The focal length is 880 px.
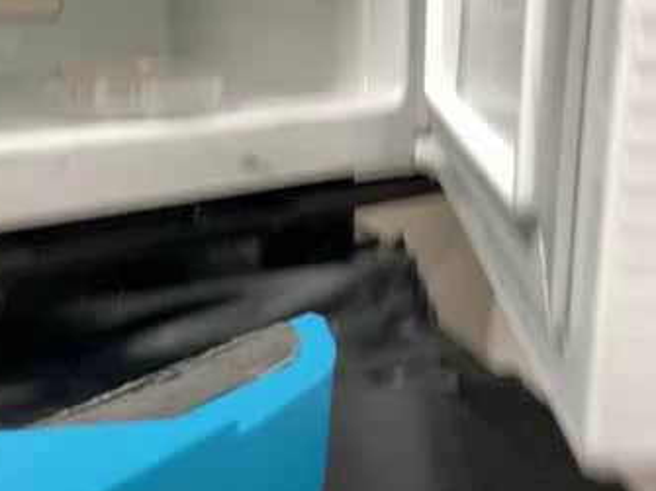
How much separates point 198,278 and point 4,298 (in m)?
0.08

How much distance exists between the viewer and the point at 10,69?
22.88 inches

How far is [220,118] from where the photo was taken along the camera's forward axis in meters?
0.40

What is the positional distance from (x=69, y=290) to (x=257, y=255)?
9.2cm

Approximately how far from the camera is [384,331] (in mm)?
383

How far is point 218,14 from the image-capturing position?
586 millimetres

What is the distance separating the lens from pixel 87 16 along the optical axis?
0.60 m

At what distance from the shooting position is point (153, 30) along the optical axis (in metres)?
0.63

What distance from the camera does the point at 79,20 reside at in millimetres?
602

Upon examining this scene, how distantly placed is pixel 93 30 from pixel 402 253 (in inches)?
11.80

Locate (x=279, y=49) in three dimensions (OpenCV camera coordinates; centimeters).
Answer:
(-3.0, -12.1, 54.2)

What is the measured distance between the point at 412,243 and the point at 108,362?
0.626 feet

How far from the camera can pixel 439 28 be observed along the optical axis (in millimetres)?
453

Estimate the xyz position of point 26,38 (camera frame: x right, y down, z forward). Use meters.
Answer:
(-0.202, -0.139, 0.585)

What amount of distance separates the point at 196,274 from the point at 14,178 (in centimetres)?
9.3

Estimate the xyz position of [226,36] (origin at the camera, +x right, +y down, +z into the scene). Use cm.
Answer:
(-6.8, -13.9, 58.2)

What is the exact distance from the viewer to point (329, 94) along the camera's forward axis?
0.50 m

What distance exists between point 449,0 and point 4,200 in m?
0.24
